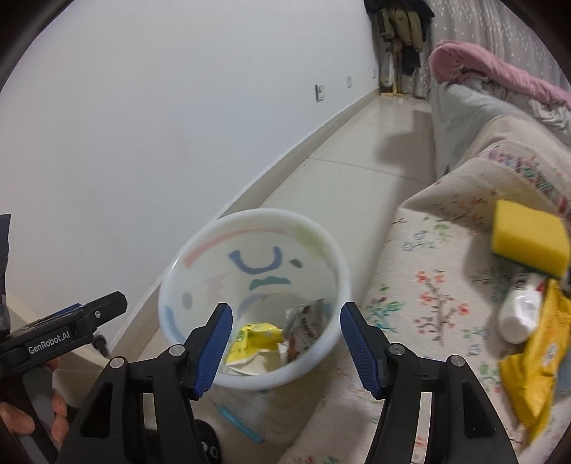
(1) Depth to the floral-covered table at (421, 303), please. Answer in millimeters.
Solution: 138 millimeters
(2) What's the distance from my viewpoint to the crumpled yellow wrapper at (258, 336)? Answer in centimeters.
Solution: 24.9 centimeters
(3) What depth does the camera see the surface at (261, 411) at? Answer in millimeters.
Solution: 265 millimeters
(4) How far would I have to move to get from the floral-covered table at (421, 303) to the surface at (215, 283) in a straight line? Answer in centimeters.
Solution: 24.4 centimeters
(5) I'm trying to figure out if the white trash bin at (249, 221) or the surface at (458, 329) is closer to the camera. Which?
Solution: the surface at (458, 329)
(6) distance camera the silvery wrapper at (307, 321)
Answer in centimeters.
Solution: 28.4 centimeters
